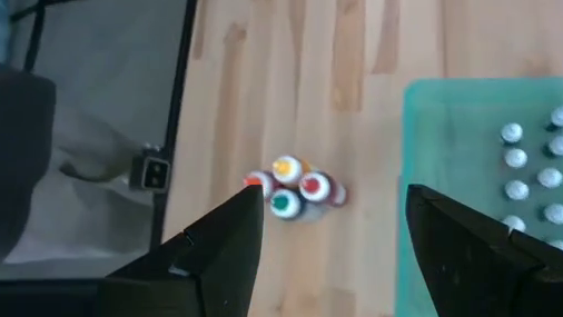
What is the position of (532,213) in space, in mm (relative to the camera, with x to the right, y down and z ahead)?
(263, 58, 361)

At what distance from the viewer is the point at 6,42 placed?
2200 mm

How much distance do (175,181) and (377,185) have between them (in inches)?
11.35

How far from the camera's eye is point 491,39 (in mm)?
405

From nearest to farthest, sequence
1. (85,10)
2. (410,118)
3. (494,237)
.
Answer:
(494,237), (410,118), (85,10)

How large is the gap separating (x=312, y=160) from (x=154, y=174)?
0.216 meters

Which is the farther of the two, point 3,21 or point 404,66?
point 3,21

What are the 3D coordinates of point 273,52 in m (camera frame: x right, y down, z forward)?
(-0.011, -0.152, 0.514)

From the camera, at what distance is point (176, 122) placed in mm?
555

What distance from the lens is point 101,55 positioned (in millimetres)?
1915

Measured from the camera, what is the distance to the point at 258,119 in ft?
1.649

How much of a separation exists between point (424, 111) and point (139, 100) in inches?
62.59

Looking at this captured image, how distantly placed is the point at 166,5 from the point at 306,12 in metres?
1.552

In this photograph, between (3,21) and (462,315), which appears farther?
(3,21)

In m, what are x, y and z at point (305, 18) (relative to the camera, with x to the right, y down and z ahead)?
(0.034, -0.200, 0.505)

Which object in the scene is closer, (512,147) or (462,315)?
(462,315)

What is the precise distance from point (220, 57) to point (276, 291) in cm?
34.1

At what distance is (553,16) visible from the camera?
1.258 feet

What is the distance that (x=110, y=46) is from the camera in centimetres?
190.5

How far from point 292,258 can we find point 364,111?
20.3cm

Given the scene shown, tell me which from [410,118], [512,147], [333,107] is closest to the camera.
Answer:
[512,147]

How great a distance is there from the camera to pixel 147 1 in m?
1.872

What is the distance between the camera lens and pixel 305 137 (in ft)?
1.549
